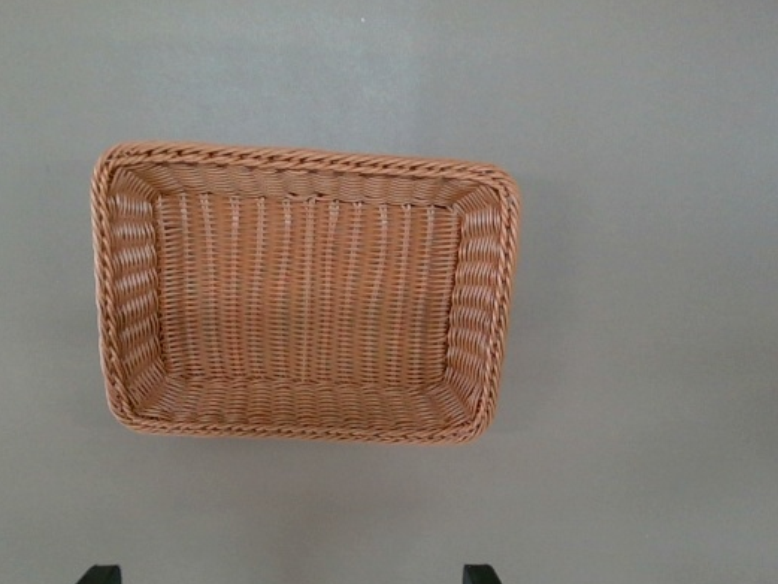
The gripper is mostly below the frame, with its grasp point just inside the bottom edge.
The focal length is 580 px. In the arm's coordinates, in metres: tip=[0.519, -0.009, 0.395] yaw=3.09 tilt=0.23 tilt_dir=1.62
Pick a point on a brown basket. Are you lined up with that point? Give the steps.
Brown basket: at (130, 292)
Where the gripper would land: (307, 292)
Gap right in the picture ≈ -0.151 m
Gap up in the picture ≈ 0.013 m
Picture right, in the arm's axes = (cos(yaw), sin(yaw)) = (cos(3.09), sin(3.09)) = (-0.999, 0.052)
Picture up, in the arm's axes = (-sin(yaw), cos(yaw)) = (-0.052, -0.999)
Move = gap right · picture right + gap up · picture up = -0.151 · (-0.999, 0.052) + 0.013 · (-0.052, -0.999) = (0.150, -0.021) m
New position = tip + move = (0.519, -0.009) + (0.150, -0.021) = (0.669, -0.030) m
Distance to move = √(0.150² + (-0.021)²) = 0.151 m
Lined up (within 0.02 m)? 0.151 ≥ 0.02, so no
